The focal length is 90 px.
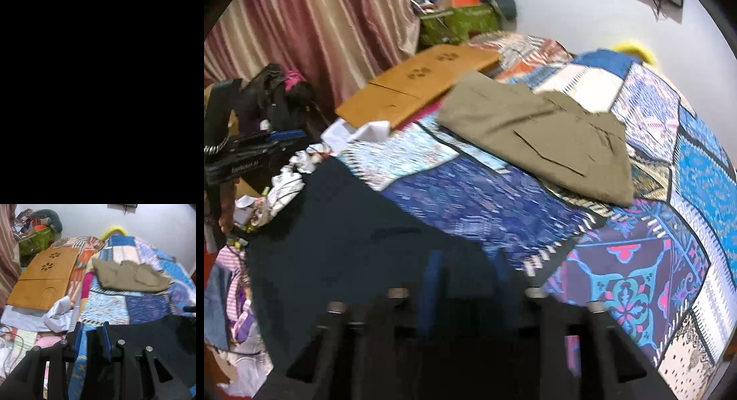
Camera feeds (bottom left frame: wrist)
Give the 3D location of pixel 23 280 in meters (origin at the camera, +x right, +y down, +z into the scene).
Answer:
(-0.402, -0.115, 0.372)

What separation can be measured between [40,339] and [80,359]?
243 millimetres

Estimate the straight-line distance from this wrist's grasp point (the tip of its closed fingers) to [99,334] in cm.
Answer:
4.5

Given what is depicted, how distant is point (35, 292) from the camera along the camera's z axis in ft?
1.119

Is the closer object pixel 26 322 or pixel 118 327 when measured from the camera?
pixel 118 327

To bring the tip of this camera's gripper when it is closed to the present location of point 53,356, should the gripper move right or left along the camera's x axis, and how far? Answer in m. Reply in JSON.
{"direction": "left", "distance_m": 0.026}

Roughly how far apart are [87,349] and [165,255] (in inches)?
34.08

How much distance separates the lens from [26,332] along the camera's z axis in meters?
0.316

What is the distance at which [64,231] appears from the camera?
1089 mm

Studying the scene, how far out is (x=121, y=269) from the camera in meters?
0.356

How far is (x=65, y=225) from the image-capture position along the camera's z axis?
101.2cm

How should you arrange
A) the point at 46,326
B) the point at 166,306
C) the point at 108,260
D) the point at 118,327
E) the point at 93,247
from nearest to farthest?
the point at 118,327
the point at 166,306
the point at 46,326
the point at 108,260
the point at 93,247

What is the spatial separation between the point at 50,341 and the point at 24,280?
1.172 ft

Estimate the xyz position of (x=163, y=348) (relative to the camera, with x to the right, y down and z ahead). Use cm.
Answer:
(13.8, 9.7, 13.8)

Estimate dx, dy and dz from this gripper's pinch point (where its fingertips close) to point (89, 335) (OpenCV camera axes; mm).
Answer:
(-8, 31, 42)

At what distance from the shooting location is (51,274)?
16.01 inches

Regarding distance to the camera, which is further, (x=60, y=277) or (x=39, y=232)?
(x=39, y=232)

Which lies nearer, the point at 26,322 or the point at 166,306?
the point at 166,306

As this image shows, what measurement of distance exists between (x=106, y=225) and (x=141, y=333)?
4.864 ft

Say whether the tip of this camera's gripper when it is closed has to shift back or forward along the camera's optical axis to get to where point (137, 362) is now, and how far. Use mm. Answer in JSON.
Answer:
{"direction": "back", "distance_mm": 78}

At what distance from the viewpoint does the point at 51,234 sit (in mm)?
990

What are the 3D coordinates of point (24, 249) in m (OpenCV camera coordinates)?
(-1.030, -0.755, 0.834)

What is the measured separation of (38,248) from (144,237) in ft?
5.341

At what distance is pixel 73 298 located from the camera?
0.387 metres

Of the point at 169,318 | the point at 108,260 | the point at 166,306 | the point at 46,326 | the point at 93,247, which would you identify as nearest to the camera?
the point at 169,318

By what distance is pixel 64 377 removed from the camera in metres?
0.043

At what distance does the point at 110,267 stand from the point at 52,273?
0.934 ft
